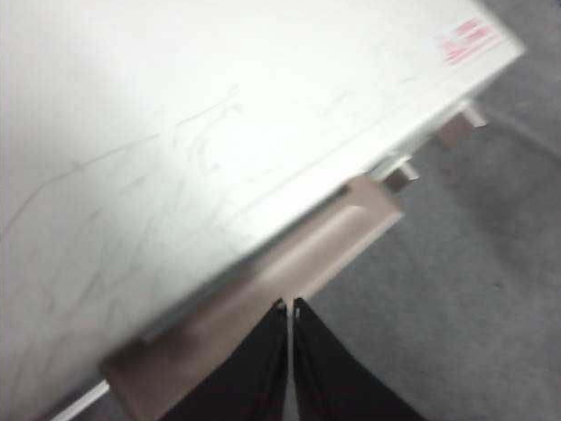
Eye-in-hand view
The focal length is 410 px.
From the camera's point of view, is the red sticker more than 15 inches away? Write 1 for yes and 0 for no.
Answer: 0
Is distance camera to the spot at <202, 36> smaller than 20 inches? Write 1 for yes and 0 for no.
Answer: 1
